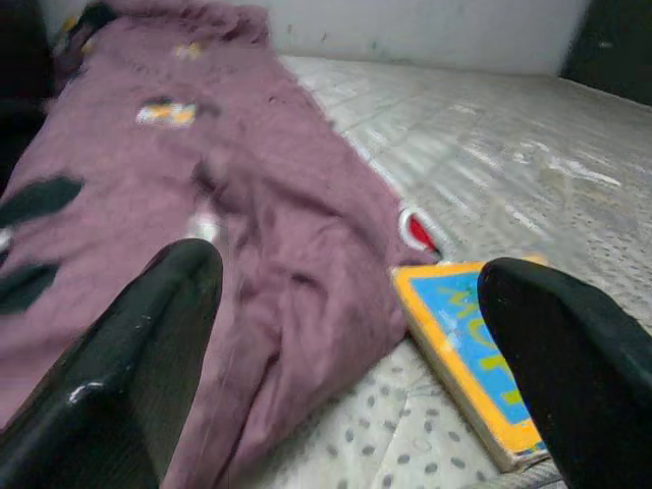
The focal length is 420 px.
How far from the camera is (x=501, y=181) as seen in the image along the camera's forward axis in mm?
642

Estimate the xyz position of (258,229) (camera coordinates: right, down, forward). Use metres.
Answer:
(-0.052, -0.010, 0.309)

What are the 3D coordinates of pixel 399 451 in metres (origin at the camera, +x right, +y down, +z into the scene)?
(0.043, 0.125, 0.246)

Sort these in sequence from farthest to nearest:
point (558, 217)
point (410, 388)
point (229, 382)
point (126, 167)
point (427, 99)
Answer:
point (427, 99), point (558, 217), point (126, 167), point (410, 388), point (229, 382)

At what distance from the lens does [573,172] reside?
28.41 inches

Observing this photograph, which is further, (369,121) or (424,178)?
(369,121)

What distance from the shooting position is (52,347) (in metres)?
0.220

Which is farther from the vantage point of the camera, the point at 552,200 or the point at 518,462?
the point at 552,200

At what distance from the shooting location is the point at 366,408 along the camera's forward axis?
0.269 m

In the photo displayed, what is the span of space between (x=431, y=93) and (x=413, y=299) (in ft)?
3.111

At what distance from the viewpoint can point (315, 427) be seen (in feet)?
0.828

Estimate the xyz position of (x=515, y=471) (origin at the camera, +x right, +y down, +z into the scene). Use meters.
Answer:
(0.111, 0.135, 0.242)

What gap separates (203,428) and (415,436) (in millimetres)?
139

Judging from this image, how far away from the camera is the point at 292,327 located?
0.746 feet

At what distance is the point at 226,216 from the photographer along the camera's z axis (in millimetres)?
315

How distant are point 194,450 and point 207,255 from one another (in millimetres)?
119

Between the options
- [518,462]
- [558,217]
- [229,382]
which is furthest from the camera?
[558,217]

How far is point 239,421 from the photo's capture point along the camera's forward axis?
7.72 inches

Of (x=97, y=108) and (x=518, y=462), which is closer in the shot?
(x=518, y=462)

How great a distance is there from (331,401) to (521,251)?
311mm

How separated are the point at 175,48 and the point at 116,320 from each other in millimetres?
1109

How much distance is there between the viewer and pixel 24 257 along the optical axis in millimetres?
321

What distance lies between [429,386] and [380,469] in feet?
0.243
